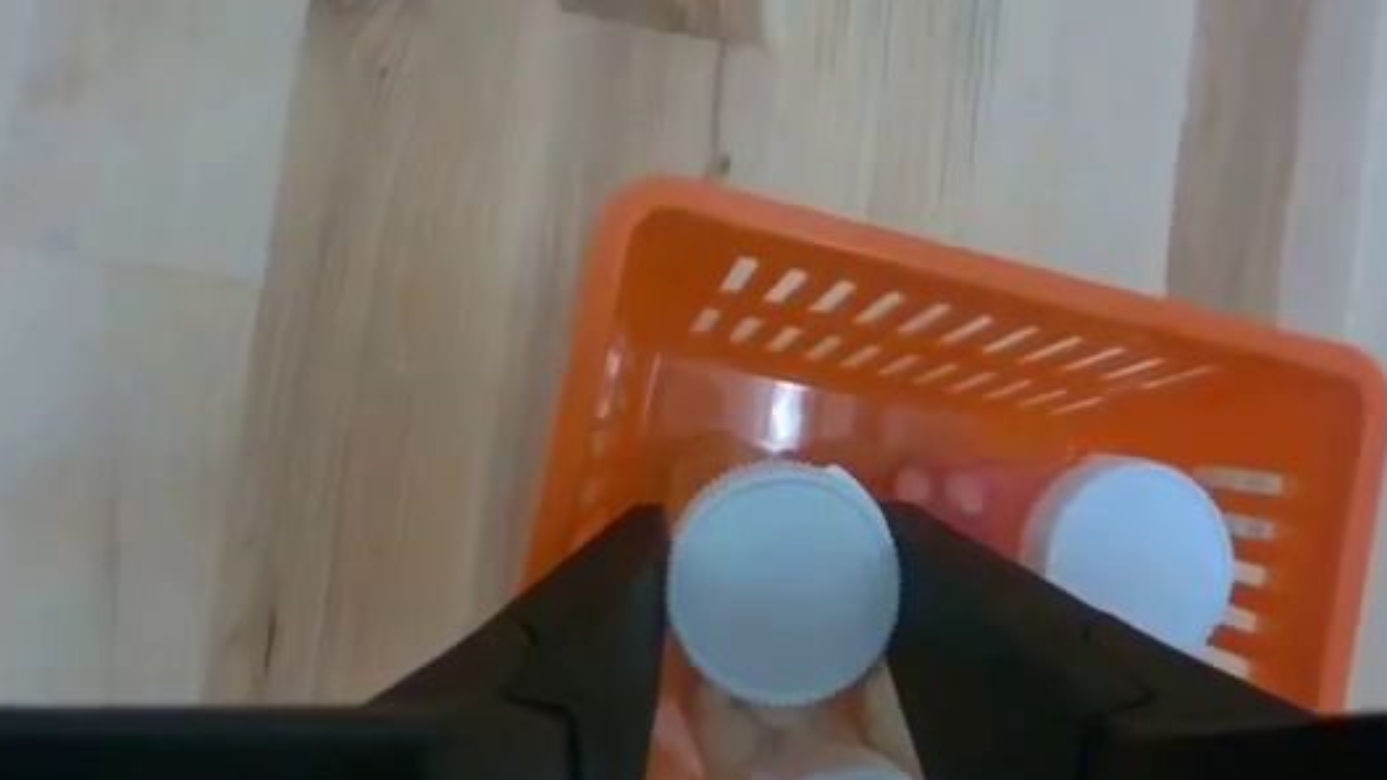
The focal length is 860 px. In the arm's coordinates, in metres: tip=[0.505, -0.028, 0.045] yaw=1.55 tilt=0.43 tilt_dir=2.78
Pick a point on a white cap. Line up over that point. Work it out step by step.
White cap: at (784, 555)
Going straight down, the gripper lands at: (775, 535)
Offset right in the image ≈ -0.002 m
Offset up in the image ≈ -0.001 m
Image right, in the arm's axes = (cos(yaw), sin(yaw)) = (cos(1.55), sin(1.55)) = (0.021, 1.000)
Image up, in the arm's axes = (-sin(yaw), cos(yaw)) = (-1.000, 0.021)
Move = offset right × image right + offset up × image up = -0.002 × (0.021, 1.000) + (-0.001) × (-1.000, 0.021) = (0.001, -0.002) m
New position = tip + move = (0.505, -0.028) + (0.001, -0.002) = (0.506, -0.030) m
Distance to move = √(0.001² + (-0.002)²) = 0.002 m
Already lined up (within 0.02 m)? 0.002 < 0.02, so yes
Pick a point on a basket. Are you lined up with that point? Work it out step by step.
Basket: at (797, 329)
Going straight down, the gripper lands at: (775, 535)
Offset right in the image ≈ 0.011 m
Offset up in the image ≈ 0.029 m
Image right, in the arm's axes = (cos(yaw), sin(yaw)) = (cos(1.55), sin(1.55)) = (0.021, 1.000)
Image up, in the arm's axes = (-sin(yaw), cos(yaw)) = (-1.000, 0.021)
Move = offset right × image right + offset up × image up = 0.011 × (0.021, 1.000) + 0.029 × (-1.000, 0.021) = (-0.029, 0.012) m
New position = tip + move = (0.505, -0.028) + (-0.029, 0.012) = (0.476, -0.016) m
Distance to move = √((-0.029)² + 0.012²) = 0.031 m
Lined up (within 0.02 m)? 0.031 ≥ 0.02, so no
